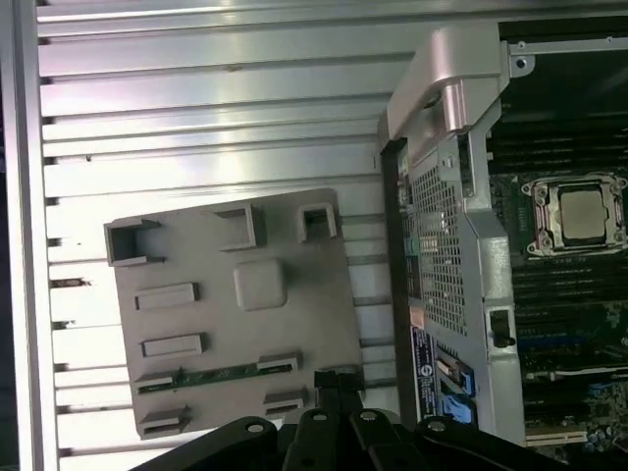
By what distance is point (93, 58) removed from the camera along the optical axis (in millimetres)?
376

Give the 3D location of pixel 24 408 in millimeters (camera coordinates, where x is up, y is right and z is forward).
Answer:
(-158, -271, 362)

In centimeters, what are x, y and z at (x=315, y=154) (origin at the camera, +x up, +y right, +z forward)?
(8.4, 0.3, 37.7)

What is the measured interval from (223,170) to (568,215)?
325 mm

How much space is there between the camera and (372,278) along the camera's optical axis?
14.71 inches

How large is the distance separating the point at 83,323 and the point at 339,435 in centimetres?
34.7

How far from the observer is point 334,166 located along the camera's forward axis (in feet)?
1.236

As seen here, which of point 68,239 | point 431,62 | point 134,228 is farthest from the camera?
point 68,239

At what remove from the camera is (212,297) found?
36.1 cm

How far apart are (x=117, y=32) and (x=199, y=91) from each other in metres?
0.101

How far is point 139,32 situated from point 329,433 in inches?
16.22

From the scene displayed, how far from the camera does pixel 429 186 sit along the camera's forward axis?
0.281 meters

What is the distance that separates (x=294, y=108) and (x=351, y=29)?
9.7 cm

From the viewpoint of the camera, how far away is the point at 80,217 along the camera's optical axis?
0.372 metres

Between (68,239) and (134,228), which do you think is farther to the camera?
(68,239)

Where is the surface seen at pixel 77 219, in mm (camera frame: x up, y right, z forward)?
(21, -227, 371)

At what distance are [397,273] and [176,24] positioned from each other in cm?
32.3

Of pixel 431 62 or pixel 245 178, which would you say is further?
pixel 245 178

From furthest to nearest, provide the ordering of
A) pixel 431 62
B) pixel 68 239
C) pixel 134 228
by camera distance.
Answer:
pixel 68 239
pixel 134 228
pixel 431 62

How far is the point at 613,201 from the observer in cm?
35.7

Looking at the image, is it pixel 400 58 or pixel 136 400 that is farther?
pixel 400 58

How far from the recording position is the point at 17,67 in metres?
0.375

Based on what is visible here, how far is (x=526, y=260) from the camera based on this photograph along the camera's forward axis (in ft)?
1.175
